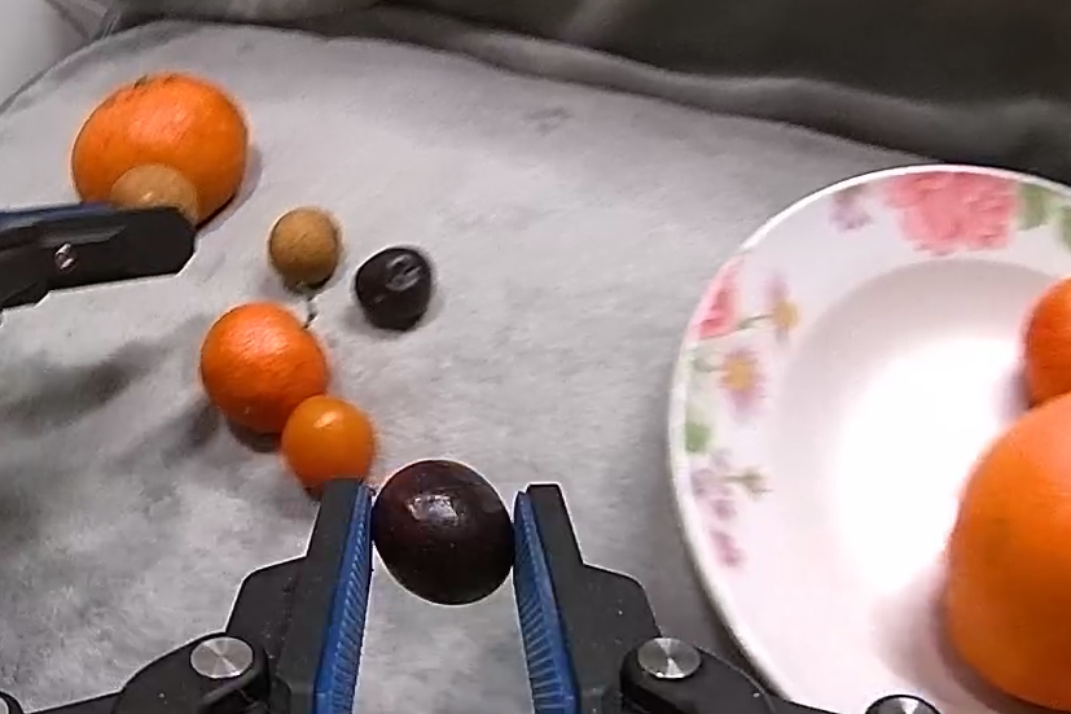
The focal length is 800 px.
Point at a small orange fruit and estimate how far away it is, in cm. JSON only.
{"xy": [258, 359], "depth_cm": 21.0}
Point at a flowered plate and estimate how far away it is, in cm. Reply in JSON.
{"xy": [848, 359], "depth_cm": 19.0}
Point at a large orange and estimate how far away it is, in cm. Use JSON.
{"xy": [171, 119], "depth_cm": 28.6}
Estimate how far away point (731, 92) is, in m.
0.30
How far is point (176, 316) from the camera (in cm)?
27.3
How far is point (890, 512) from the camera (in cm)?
16.4
